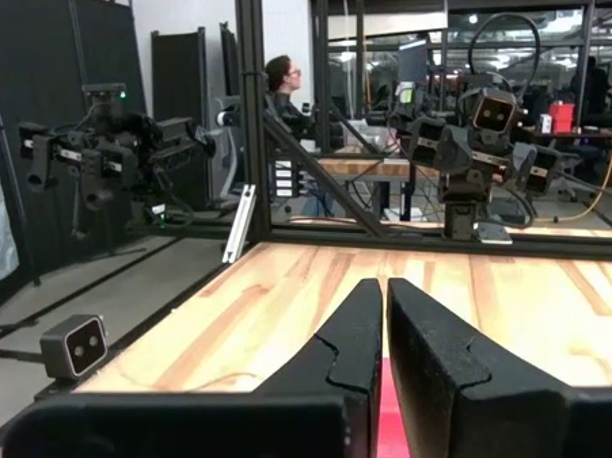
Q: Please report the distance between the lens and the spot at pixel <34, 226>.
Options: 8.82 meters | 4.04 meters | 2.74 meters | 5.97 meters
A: 2.74 meters
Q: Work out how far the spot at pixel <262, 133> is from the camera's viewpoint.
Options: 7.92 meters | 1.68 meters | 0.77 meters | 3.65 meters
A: 0.77 meters
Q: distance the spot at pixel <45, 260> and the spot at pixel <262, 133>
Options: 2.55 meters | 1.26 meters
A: 2.55 meters
